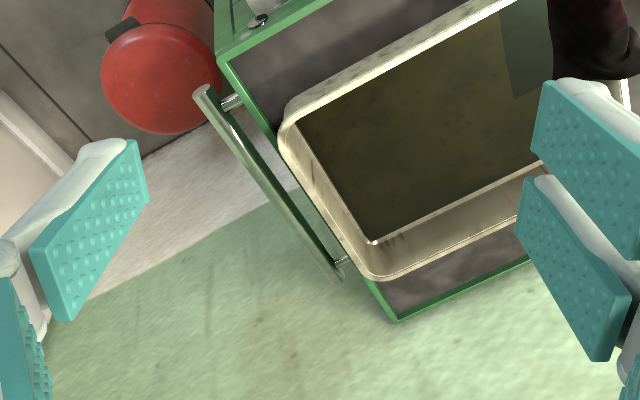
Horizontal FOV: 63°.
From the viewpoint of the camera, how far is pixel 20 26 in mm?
1329

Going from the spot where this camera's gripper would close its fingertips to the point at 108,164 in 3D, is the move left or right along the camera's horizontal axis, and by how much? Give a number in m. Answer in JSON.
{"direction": "left", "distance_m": 0.053}

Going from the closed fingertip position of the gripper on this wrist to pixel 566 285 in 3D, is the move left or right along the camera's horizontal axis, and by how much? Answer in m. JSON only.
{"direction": "right", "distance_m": 0.051}

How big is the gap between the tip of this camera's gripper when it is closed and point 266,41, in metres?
0.387

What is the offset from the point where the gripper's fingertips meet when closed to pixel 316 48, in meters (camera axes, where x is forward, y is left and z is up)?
(0.367, 0.007, 0.140)

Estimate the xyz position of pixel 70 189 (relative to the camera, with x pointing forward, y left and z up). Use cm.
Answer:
(11.0, 5.3, 0.2)

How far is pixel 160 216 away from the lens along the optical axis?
1.295 meters

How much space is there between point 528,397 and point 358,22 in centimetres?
45.7

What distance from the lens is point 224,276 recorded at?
1012 millimetres

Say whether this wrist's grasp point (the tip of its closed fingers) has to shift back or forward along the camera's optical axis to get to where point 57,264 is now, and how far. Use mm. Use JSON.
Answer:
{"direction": "back", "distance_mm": 33}

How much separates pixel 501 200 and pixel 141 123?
0.817 m

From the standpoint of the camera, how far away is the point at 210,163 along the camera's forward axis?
1.369 m

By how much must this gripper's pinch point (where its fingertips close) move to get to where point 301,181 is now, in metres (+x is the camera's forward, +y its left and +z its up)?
(0.384, 0.022, 0.013)

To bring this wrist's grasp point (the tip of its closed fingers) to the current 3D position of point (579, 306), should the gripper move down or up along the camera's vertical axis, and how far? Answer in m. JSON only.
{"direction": "down", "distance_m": 0.027}

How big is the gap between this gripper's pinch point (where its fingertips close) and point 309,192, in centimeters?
39.4

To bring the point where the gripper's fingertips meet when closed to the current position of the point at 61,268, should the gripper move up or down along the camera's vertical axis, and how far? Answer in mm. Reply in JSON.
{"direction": "down", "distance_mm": 18}

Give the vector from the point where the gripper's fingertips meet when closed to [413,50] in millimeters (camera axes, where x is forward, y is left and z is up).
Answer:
(323, -78, 125)

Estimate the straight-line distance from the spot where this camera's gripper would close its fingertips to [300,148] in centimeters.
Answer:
41.1

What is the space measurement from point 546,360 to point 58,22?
1350 millimetres

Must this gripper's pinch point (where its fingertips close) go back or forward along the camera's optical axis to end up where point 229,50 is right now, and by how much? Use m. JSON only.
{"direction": "forward", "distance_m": 0.346}
